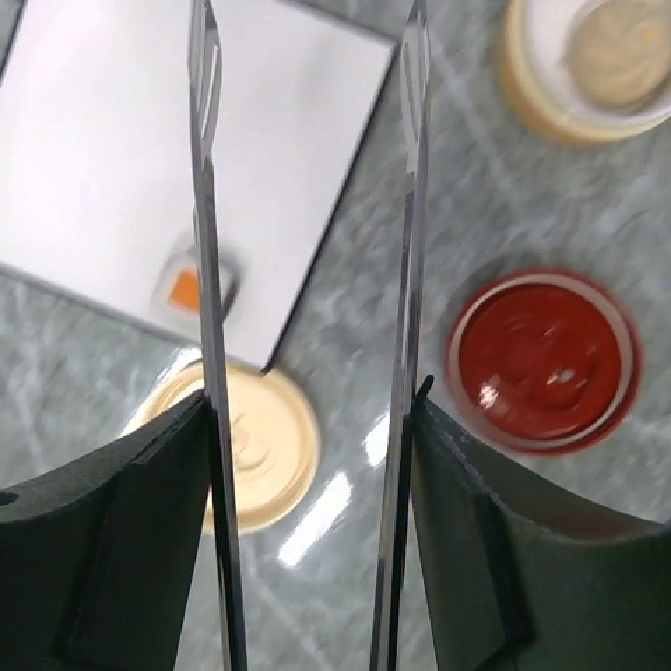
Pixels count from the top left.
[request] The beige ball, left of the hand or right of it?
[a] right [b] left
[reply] a
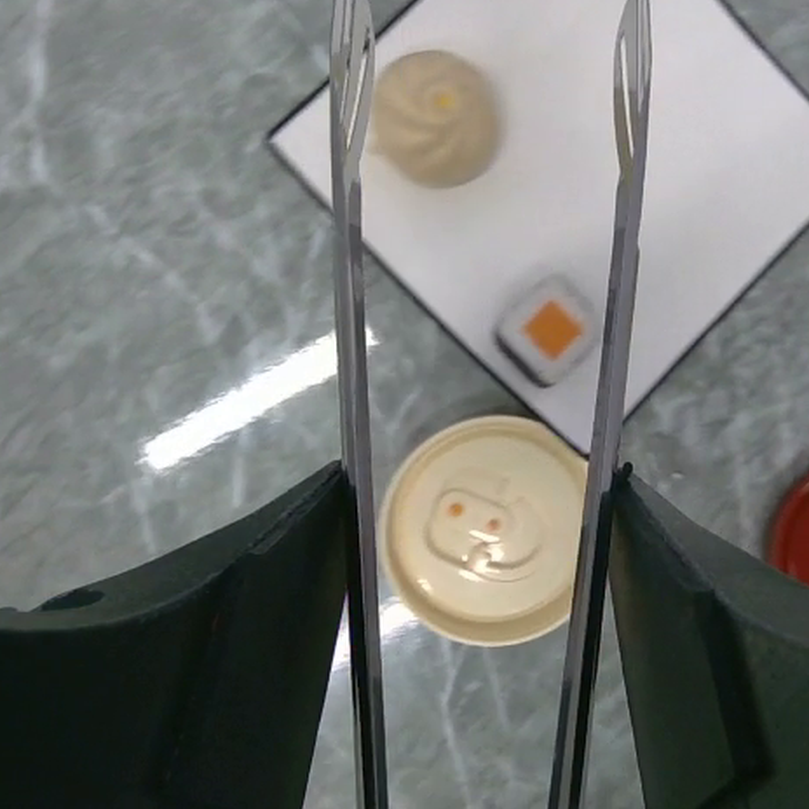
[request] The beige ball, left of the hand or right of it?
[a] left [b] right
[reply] a
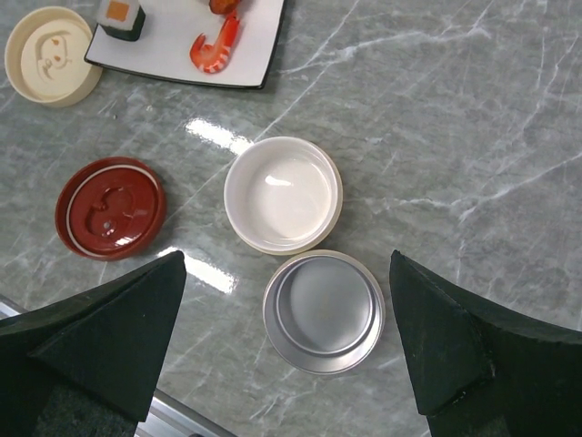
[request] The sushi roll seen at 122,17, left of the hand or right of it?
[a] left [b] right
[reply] a
